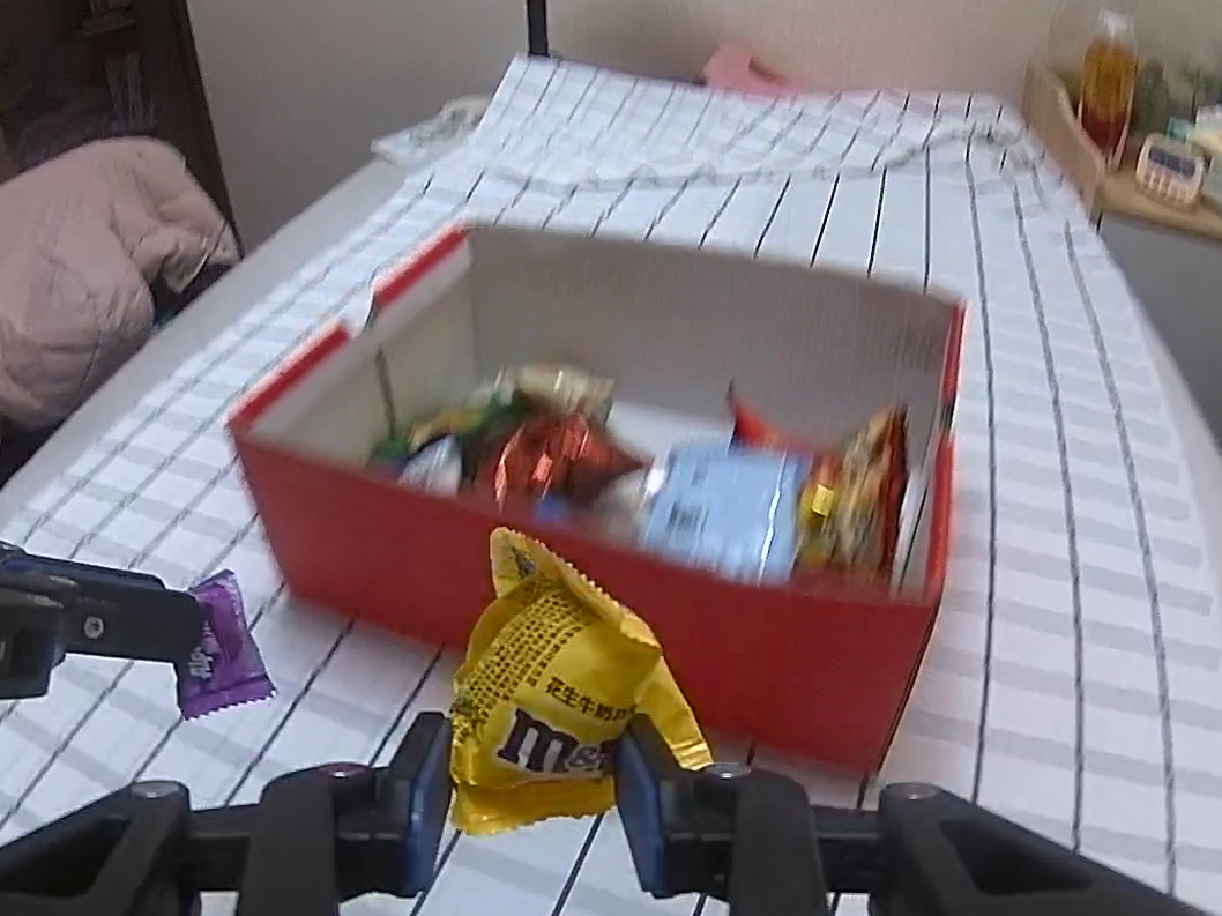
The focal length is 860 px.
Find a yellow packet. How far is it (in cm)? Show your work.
Position in the image: (556, 671)
Edge pixels: (572, 567), (583, 814)
Apparent size = √((583 − 572)² + (814 − 567)²) = 247 px
Actual size ≈ 4.2 cm
Distance from the camera = focal length × actual size ÷ apparent size = 860 × 4.2 ÷ 247 = 14.6 cm
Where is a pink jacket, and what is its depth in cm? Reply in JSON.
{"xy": [17, 300], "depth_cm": 94.6}
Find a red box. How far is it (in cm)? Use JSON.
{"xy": [806, 665], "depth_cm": 27.8}
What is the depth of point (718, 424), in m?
0.482
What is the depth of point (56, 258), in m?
0.976
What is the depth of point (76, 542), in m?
0.456
